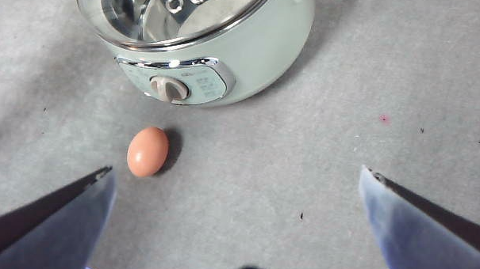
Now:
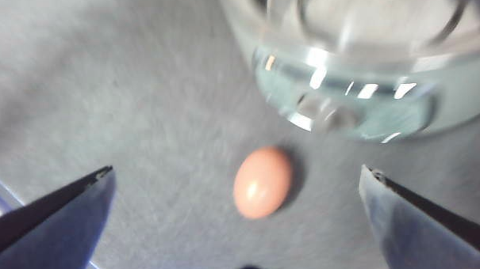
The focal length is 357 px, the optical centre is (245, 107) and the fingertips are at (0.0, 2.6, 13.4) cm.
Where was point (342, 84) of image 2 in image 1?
[163, 64]
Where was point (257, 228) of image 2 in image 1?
[150, 186]
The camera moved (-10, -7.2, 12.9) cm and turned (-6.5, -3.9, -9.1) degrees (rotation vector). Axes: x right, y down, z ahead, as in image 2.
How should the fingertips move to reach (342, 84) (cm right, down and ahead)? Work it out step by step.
Match in image 1: (163, 64)
Lens distortion: small
Without the rotation = (163, 64) rotated by (6.5, 3.9, 9.1) degrees = (198, 12)
Parallax in x = 198 − 342 = -144 px
Pixels from centre = 198 − 245 = -47 px
Depth = (focal length × move right − pixels from centre × move ahead) ÷ parallax = (357 × (-10) − (-47) × 12.9) ÷ (-144) = (-3570 − (-606.3)) ÷ (-144) = -2963.7 ÷ (-144) = 20.6 cm
Right of the camera = (x − centre x) × depth ÷ focal length = (342 − 245) × 20.6 ÷ 357 = 5.6 cm
Down from the camera = (y − centre y) × depth ÷ focal length = (84 − 107) × 20.6 ÷ 357 = -1.3 cm
From the fingertips = (right, down, depth) − fingertips = (5.6, -1.3, 20.6) − (0.0, 2.6, 13.4) = (5.6, -3.9, 7.2) cm
Is that point where the fingertips would close? no
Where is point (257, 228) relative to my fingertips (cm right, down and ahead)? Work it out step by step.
Match in image 1: (150, 186)
Lens distortion: small
Without the rotation = (150, 186) rotated by (6.5, 3.9, 9.1) degrees = (169, 130)
Parallax in y = 130 − 228 = -98 px
Pixels from centre = 130 − 107 = 23 px
Depth = (focal length × move down − pixels from centre × move ahead) ÷ parallax = (357 × (-7.2) − 23 × 12.9) ÷ (-98) = (-2570.4 − 296.7) ÷ (-98) = -2867.1 ÷ (-98) = 29.3 cm
Right of the camera = (x − centre x) × depth ÷ focal length = (257 − 245) × 29.3 ÷ 357 = 1.0 cm
Down from the camera = (y − centre y) × depth ÷ focal length = (228 − 107) × 29.3 ÷ 357 = 9.9 cm
From the fingertips = (right, down, depth) − fingertips = (1.0, 9.9, 29.3) − (0.0, 2.6, 13.4) = (1.0, 7.3, 15.9) cm
Is that point where the fingertips would close? no
